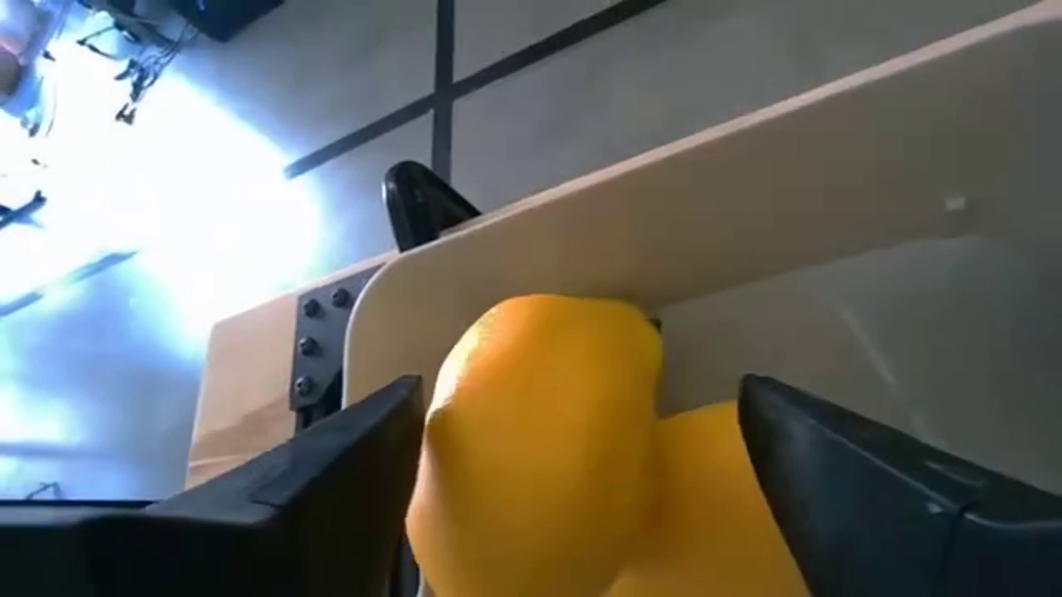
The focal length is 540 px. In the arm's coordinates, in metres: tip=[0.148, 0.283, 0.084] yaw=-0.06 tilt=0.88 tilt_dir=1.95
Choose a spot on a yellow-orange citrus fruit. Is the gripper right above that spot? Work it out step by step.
Yellow-orange citrus fruit: pixel (531, 433)
Where the gripper would land: (592, 400)
Gap right in the image ≈ -0.010 m
Gap up in the image ≈ -0.007 m
Image right, in the arm's axes = (cos(yaw), sin(yaw)) = (cos(-0.06), sin(-0.06)) = (0.998, -0.060)
Image up, in the arm's axes = (-sin(yaw), cos(yaw)) = (0.060, 0.998)
Move = gap right * image right + gap up * image up = -0.010 * (0.998, -0.060) + (-0.007) * (0.060, 0.998) = (-0.010, -0.006) m
New position = tip + move = (0.148, 0.283) + (-0.010, -0.006) = (0.138, 0.277) m
Length of the move = sqrt((-0.010)^2 + (-0.006)^2) = 0.012 m
Lined up (within 0.02 m)? 0.012 < 0.02, so yes
